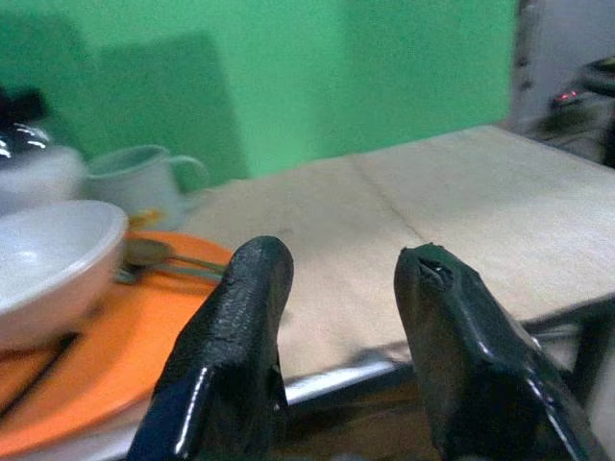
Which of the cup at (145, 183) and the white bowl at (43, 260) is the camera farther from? cup
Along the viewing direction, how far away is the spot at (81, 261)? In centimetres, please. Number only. 24.9
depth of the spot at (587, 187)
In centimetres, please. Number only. 37.0
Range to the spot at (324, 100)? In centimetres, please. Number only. 51.0
